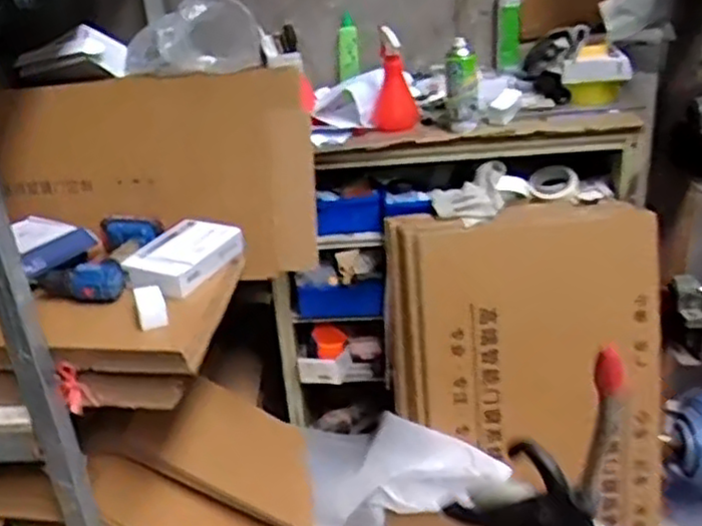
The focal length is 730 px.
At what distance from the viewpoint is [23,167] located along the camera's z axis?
1.457 m

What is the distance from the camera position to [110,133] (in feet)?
4.650

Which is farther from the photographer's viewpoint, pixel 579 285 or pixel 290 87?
pixel 579 285

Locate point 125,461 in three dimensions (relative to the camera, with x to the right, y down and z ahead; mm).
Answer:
(-413, 365, 1308)

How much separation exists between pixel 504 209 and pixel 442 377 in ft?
1.242

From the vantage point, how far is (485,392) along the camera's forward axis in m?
1.558

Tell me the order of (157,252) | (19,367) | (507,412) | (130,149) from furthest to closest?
(507,412) > (130,149) > (157,252) > (19,367)

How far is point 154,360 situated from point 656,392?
3.564 ft

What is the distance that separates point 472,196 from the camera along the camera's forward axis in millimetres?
1551

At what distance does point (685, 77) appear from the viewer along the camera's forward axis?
152.2cm

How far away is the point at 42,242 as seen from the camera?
1.316 meters

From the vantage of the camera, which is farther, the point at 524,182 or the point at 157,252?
the point at 524,182

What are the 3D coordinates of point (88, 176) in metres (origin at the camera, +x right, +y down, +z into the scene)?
(-0.535, -0.176, 1.449)

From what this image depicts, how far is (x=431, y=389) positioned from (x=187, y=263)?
63.6 cm

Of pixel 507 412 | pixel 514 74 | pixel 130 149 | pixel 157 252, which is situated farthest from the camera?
pixel 514 74

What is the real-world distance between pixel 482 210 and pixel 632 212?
0.304 metres

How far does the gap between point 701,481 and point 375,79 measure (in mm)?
1260

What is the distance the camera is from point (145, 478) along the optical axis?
1.321 metres

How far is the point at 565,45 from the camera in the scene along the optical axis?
1539 millimetres

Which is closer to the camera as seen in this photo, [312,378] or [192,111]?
[192,111]

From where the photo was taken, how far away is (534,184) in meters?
1.606

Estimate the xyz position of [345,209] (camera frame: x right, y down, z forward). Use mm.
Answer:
(-14, -119, 1640)

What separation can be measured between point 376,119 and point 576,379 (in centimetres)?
68.2
